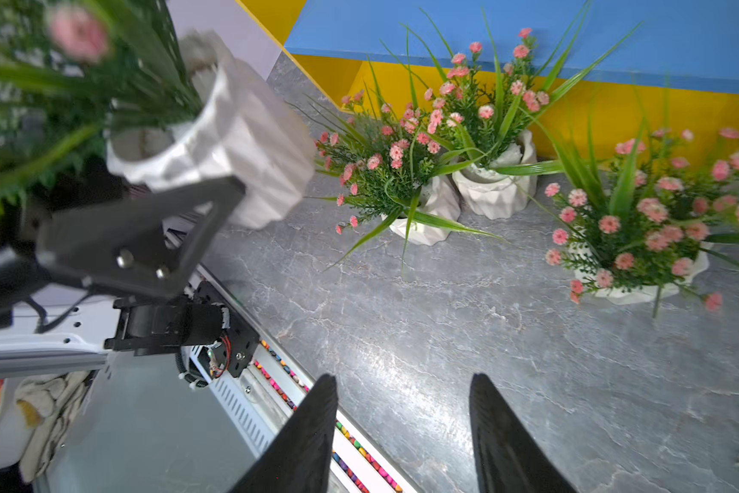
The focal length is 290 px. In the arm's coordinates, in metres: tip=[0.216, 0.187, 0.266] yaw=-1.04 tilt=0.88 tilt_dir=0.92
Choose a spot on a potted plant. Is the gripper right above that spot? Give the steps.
Potted plant: at (636, 239)
Going straight down, the gripper lands at: (498, 353)
Gap right in the image ≈ 0.107 m
Gap up in the image ≈ 0.072 m
Image right, in the arm's axes = (cos(yaw), sin(yaw)) = (cos(-1.04), sin(-1.04)) = (0.506, -0.862)
Image up, in the arm's axes = (-sin(yaw), cos(yaw)) = (0.862, 0.506)
Move = gap right × image right + gap up × image up = 0.107 × (0.506, -0.862) + 0.072 × (0.862, 0.506) = (0.116, -0.056) m
New position = tip + move = (0.216, 0.187) + (0.116, -0.056) = (0.332, 0.131) m
Length of the move = √(0.116² + (-0.056)²) = 0.129 m
Lined up (within 0.02 m)? 0.129 ≥ 0.02, so no
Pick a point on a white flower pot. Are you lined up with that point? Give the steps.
White flower pot: at (439, 192)
Going straight down, the gripper lands at: (498, 353)
Gap right in the image ≈ -0.038 m
Gap up in the image ≈ 0.155 m
Image right, in the arm's axes = (cos(yaw), sin(yaw)) = (cos(-1.04), sin(-1.04)) = (0.506, -0.862)
Image up, in the arm's axes = (-sin(yaw), cos(yaw)) = (0.862, 0.506)
Move = gap right × image right + gap up × image up = -0.038 × (0.506, -0.862) + 0.155 × (0.862, 0.506) = (0.114, 0.111) m
New position = tip + move = (0.216, 0.187) + (0.114, 0.111) = (0.330, 0.298) m
Length of the move = √(0.114² + 0.111²) = 0.159 m
Lined up (within 0.02 m)? 0.159 ≥ 0.02, so no
